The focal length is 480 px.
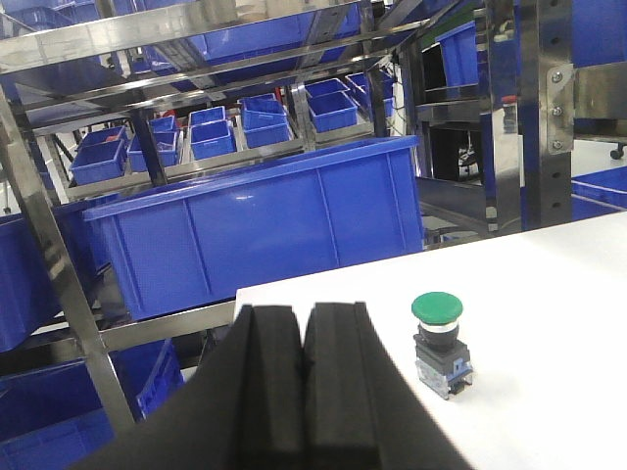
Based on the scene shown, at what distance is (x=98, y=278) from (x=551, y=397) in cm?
60.8

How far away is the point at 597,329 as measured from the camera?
40.3 centimetres

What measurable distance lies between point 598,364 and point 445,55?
43.69 inches

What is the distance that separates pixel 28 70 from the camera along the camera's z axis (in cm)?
64.0

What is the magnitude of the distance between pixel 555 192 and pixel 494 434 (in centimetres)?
51.6

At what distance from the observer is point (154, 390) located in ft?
3.018

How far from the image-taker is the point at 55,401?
45.00 inches

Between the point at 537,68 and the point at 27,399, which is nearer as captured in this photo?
the point at 537,68

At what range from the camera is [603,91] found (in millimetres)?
628

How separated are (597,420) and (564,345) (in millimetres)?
84

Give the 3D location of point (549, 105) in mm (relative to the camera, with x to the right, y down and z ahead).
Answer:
(349, -153, 686)

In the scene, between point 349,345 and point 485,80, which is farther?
point 485,80

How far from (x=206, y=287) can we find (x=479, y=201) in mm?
491

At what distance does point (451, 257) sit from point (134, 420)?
1.789ft

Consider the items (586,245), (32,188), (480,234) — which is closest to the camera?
(586,245)

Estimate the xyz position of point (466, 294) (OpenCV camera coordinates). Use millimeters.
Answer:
(169, 82, 496)

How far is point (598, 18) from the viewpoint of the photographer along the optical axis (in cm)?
72.0

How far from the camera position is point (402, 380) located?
0.281ft

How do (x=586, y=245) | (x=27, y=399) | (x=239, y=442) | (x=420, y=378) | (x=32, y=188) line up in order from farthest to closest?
(x=27, y=399) > (x=32, y=188) > (x=586, y=245) > (x=420, y=378) > (x=239, y=442)

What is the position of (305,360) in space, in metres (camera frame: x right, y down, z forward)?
(0.001, 0.029, 0.094)

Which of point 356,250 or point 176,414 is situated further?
point 356,250

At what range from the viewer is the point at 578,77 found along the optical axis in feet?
2.197

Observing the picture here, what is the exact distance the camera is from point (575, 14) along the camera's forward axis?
0.771 meters
